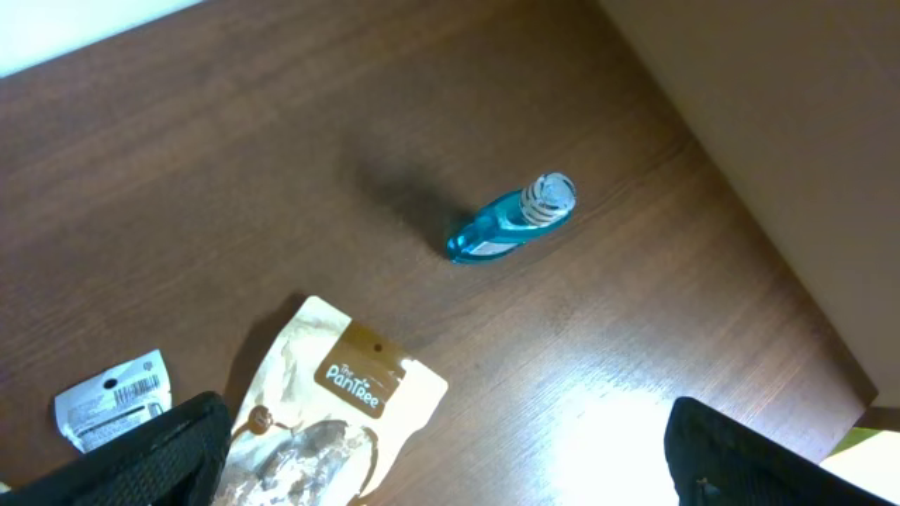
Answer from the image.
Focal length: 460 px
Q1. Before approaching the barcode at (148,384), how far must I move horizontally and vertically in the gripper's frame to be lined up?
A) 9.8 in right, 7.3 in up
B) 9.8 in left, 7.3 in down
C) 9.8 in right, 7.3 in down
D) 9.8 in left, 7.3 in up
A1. B

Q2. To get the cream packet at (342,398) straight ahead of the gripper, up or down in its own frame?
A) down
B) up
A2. A

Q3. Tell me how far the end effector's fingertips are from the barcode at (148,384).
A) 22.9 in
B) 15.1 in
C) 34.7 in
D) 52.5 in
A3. B

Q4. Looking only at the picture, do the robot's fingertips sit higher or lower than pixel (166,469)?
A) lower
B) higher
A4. B

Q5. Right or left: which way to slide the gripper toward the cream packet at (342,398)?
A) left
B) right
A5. A

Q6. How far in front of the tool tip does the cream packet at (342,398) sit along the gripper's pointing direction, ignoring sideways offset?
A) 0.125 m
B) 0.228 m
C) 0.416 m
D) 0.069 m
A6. B

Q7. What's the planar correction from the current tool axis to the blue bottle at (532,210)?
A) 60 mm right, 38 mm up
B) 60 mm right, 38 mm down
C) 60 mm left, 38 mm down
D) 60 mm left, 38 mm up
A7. B

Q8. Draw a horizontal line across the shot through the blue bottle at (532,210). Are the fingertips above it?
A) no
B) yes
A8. A

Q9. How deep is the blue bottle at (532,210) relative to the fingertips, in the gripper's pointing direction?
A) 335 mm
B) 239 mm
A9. B

